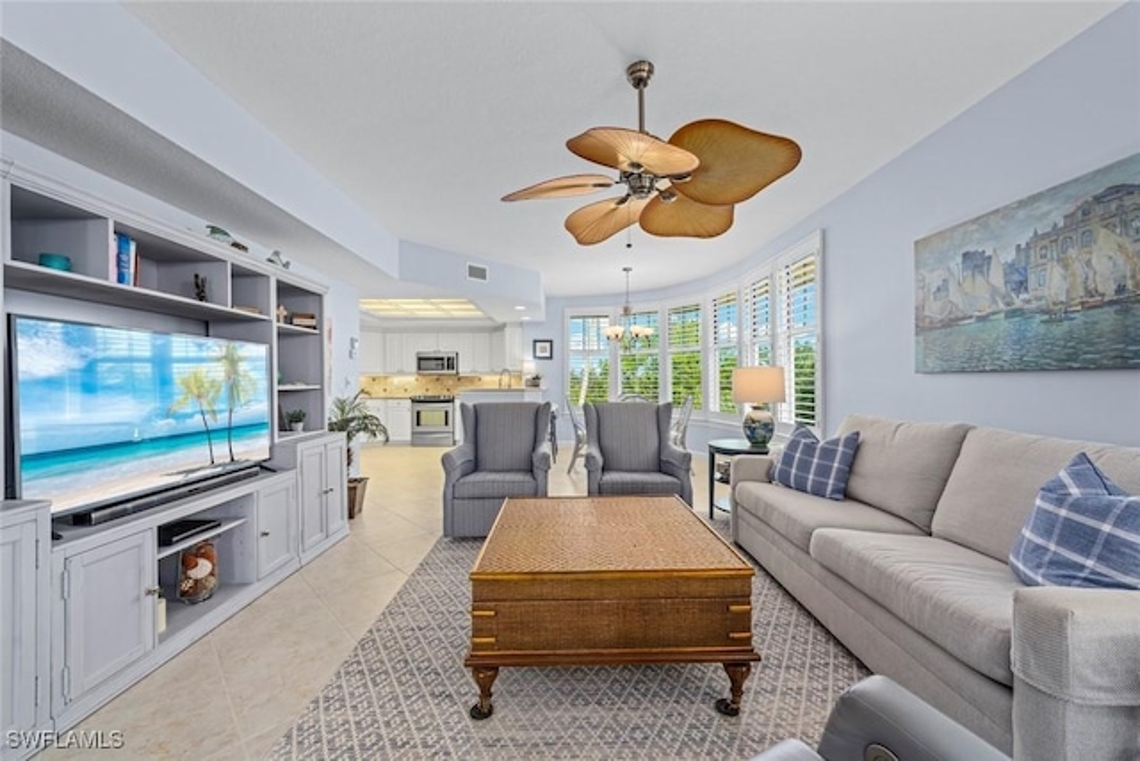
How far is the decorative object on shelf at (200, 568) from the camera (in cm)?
247.3
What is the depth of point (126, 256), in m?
2.090
